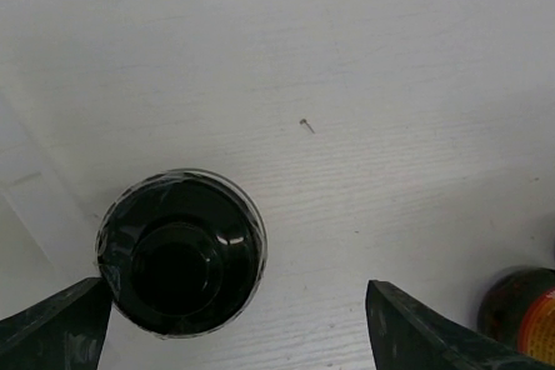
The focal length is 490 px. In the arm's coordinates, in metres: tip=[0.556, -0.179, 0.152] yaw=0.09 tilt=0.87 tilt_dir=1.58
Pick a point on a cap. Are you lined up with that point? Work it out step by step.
Cap: pixel (181, 253)
Going straight down, the gripper lands at: (234, 288)
Gap right in the image ≈ -0.016 m
Gap up in the image ≈ 0.012 m
Image right, in the arm's axes = (cos(yaw), sin(yaw)) = (cos(0.09), sin(0.09)) = (0.996, 0.090)
Image up, in the arm's axes = (-sin(yaw), cos(yaw)) = (-0.090, 0.996)
Move = gap right × image right + gap up × image up = -0.016 × (0.996, 0.090) + 0.012 × (-0.090, 0.996) = (-0.017, 0.011) m
Goal = tip + move = (0.556, -0.179) + (-0.017, 0.011) = (0.539, -0.168) m
Distance to move = √((-0.017)² + 0.011²) = 0.02025 m
Lined up (within 0.02 m)? 0.02025 ≥ 0.02, so no
